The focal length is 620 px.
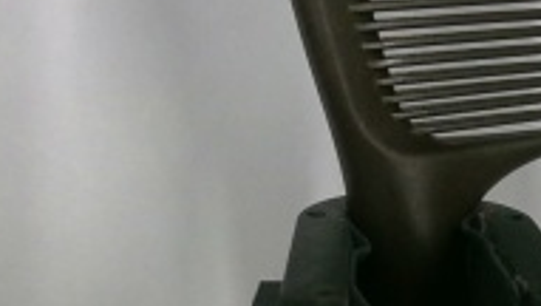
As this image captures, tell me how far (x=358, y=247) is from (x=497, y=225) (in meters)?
0.020

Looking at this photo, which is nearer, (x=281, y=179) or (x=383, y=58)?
(x=383, y=58)

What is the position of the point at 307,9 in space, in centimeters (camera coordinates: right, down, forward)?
(0.5, -1.7, 7.7)

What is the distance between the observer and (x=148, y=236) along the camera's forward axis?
152 millimetres

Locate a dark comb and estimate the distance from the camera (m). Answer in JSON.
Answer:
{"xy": [454, 32], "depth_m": 0.077}

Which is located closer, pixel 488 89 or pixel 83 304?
pixel 488 89

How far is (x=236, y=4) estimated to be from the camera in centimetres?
15.3

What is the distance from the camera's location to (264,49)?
15.4 centimetres

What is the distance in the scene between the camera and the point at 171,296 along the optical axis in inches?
5.99

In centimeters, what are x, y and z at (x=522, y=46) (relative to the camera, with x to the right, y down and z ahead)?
(3.3, -1.4, 7.9)

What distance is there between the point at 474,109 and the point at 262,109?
80 millimetres

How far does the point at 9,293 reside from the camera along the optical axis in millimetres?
150

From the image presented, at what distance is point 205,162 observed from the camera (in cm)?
15.3

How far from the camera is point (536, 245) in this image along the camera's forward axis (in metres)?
0.077

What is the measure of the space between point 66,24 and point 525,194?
0.395 ft

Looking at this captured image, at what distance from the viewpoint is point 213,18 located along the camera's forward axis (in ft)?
0.502

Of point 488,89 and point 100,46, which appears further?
point 100,46
